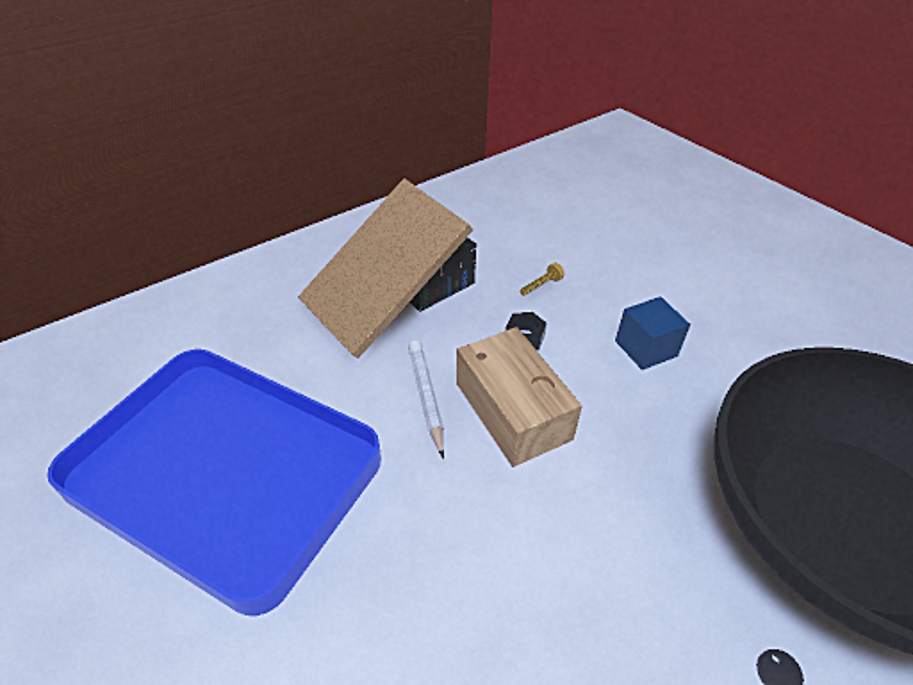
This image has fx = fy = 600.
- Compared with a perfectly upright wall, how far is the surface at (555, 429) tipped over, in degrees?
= 0
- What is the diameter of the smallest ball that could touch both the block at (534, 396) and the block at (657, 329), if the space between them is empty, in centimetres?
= 7.5
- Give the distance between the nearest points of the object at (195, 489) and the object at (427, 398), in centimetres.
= 3.1
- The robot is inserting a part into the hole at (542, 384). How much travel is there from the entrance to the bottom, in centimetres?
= 0.4
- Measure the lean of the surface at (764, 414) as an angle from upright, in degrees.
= 43
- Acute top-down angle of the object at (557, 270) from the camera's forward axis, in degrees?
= 48
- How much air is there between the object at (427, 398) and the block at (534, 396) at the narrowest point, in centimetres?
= 1.6
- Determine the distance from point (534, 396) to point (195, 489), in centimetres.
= 19.9
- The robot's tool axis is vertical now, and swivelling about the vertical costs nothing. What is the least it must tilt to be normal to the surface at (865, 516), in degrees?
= 0
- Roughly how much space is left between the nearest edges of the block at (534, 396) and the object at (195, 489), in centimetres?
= 6.5
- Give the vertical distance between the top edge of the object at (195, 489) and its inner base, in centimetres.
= 1.5
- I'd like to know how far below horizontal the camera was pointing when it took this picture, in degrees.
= 46
